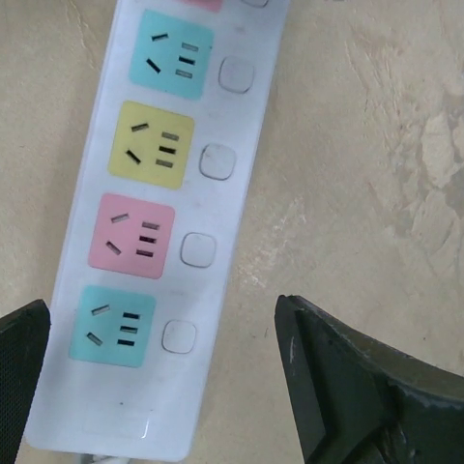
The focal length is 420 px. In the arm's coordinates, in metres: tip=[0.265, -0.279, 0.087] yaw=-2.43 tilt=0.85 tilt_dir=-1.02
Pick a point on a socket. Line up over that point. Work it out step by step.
Socket: pixel (155, 130)
Going straight down, the gripper lands at: (156, 288)
Gap right in the picture ~ -0.001 m
Gap up in the picture ~ 0.071 m
Picture right, in the arm's axes = (cos(yaw), sin(yaw)) = (cos(-2.43), sin(-2.43)) = (-0.757, -0.653)
Picture up, in the arm's axes = (-sin(yaw), cos(yaw)) = (0.653, -0.757)
Move = gap right * picture right + gap up * picture up = -0.001 * (-0.757, -0.653) + 0.071 * (0.653, -0.757) = (0.047, -0.053) m
New position = tip + move = (0.265, -0.279) + (0.047, -0.053) = (0.312, -0.332) m
Distance to move = sqrt(0.047**2 + (-0.053)**2) = 0.071 m
Already lined up (within 0.02 m)? 0.071 >= 0.02, so no
